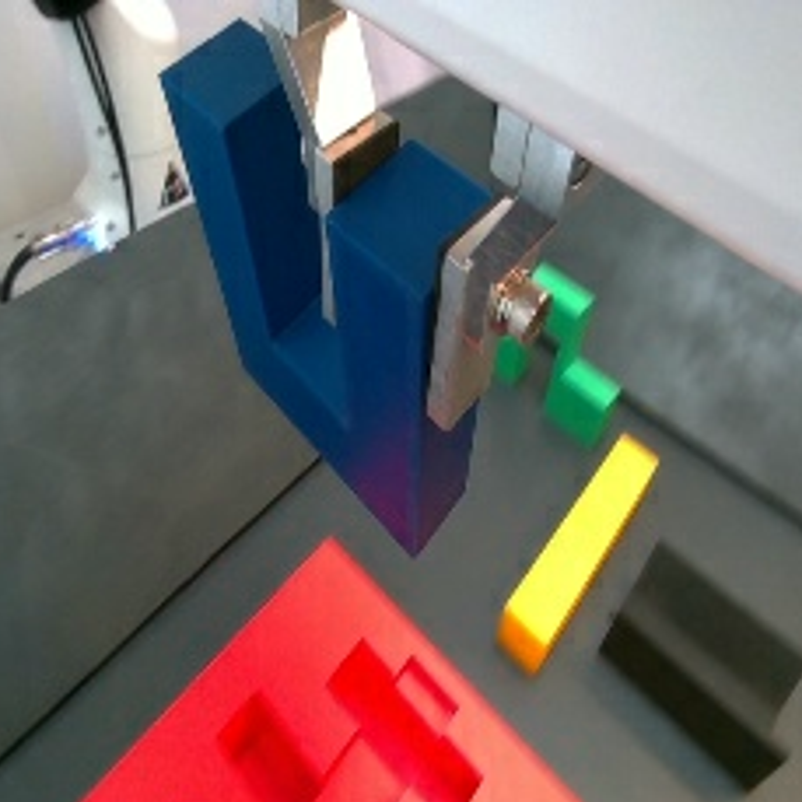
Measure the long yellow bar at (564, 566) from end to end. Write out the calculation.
Physical span ≈ 20.4 cm
Opposite edges: (511, 654), (639, 445)
Span in pixels = √((639 - 511)² + (654 - 445)²) = 245 px
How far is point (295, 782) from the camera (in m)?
0.371
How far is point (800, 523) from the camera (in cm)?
51.8
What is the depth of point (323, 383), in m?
0.191
